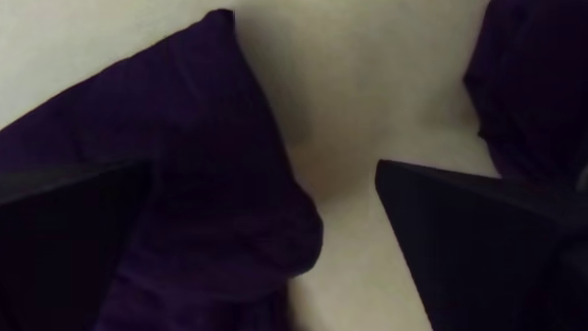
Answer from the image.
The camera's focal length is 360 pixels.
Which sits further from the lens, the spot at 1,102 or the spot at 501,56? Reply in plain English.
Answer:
It would be the spot at 1,102.
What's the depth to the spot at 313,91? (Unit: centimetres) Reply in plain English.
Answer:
14.8 cm from the camera.
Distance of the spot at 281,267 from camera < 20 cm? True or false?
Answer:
True.
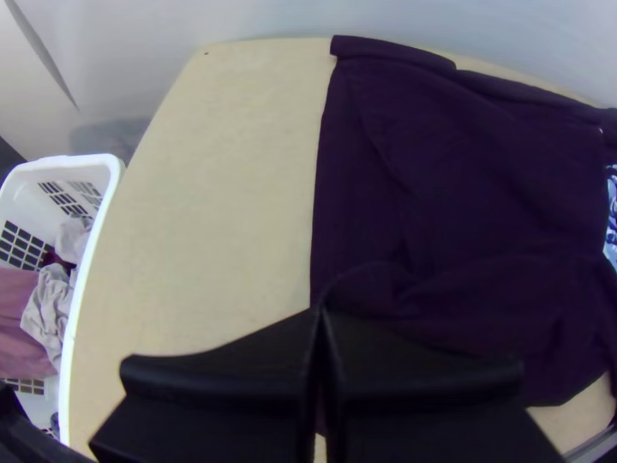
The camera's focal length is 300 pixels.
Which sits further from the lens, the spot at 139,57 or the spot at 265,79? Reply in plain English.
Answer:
It would be the spot at 139,57.
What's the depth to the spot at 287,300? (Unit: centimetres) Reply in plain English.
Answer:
21.9 cm from the camera.
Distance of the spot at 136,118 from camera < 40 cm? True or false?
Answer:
False.
